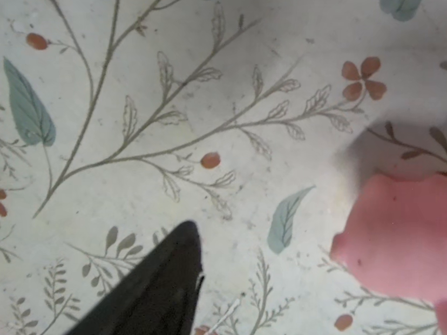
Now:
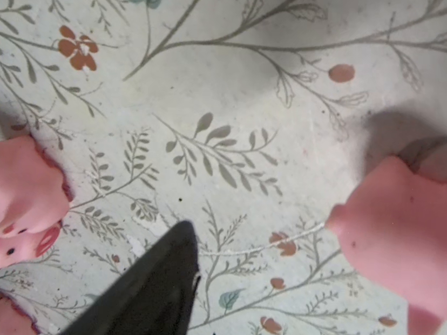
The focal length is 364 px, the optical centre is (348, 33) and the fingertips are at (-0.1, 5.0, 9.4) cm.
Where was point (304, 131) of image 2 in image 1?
[195, 219]
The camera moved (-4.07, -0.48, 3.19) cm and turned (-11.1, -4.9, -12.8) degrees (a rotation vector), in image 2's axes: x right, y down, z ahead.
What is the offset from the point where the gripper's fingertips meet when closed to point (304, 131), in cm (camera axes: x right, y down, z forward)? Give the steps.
In image 1: (195, 219)
Lens distortion: small
Corrected for the turn = (195, 219) rotated by (11.1, 4.9, 12.8) degrees = (213, 103)
Parallax in x = 213 − 304 = -91 px
Pixels from centre = 213 − 348 = -135 px
Depth = (focal length × move right − pixels from centre × move ahead) / parallax = (364 × (-4.07) − (-135) × 3.19) / (-91) = (-1481.48 − (-430.65)) / (-91) = -1050.83 / (-91) = 11.5 cm
Right of the camera ≈ -1.4 cm
Down from the camera ≈ 2.9 cm
From the fingertips = (right, down, depth) − fingertips = (-1.4, 2.9, 11.5) − (-0.1, 5.0, 9.4) = (-1.3, -2.1, 2.1) cm
Would closing now pinch that exact spot? no
